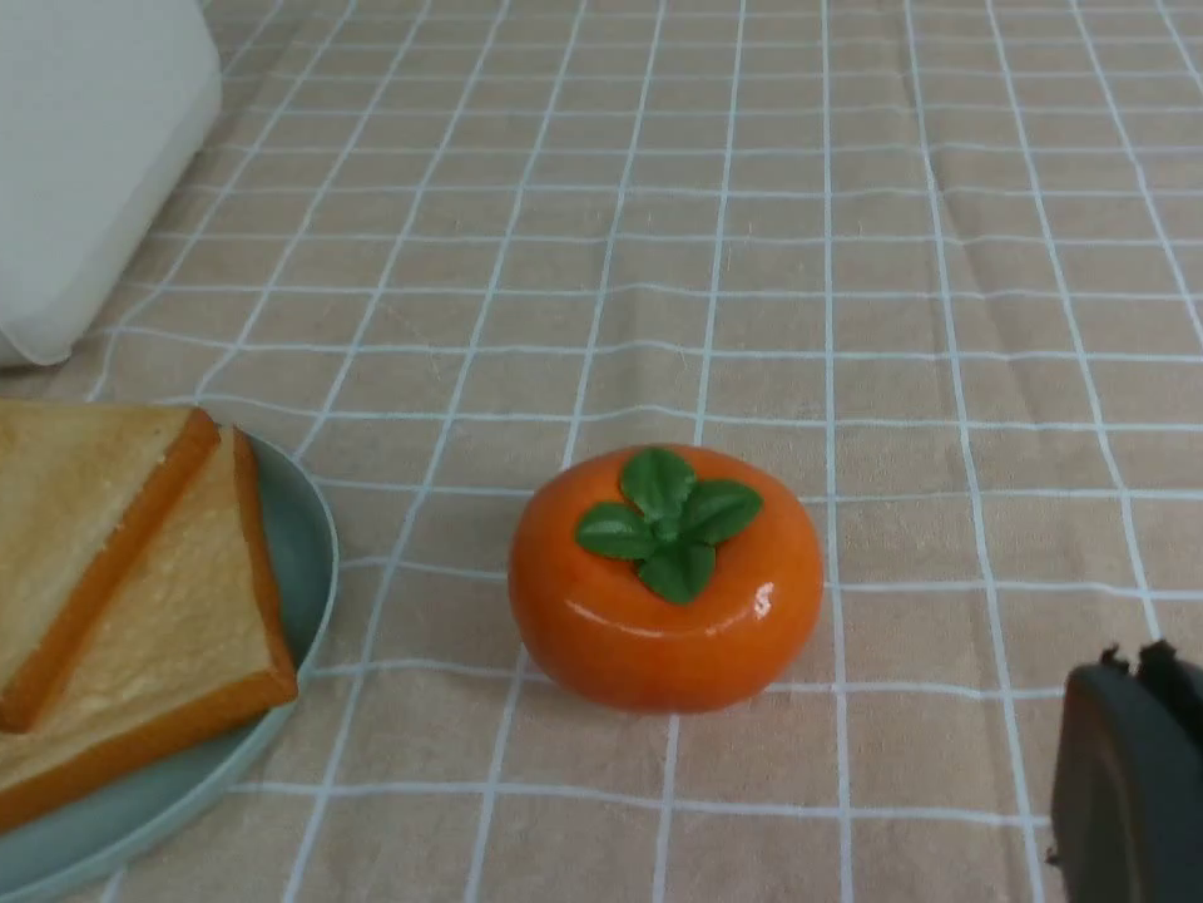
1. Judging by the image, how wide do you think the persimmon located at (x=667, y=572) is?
8.6 cm
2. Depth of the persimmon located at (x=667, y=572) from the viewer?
30.2 cm
